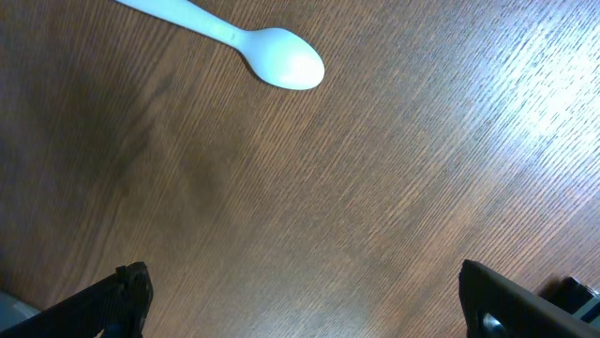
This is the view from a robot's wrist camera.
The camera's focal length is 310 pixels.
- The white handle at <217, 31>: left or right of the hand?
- Left
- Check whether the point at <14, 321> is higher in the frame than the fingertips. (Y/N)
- N
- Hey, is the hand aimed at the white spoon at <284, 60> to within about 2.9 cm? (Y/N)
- N
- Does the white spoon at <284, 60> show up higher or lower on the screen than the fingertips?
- Higher
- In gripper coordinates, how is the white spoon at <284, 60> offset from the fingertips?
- 0.9 cm left; 5.3 cm up; 12.9 cm forward
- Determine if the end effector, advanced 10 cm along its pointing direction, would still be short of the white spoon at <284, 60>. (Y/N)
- Y
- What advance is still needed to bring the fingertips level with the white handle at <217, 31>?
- 14.2 cm
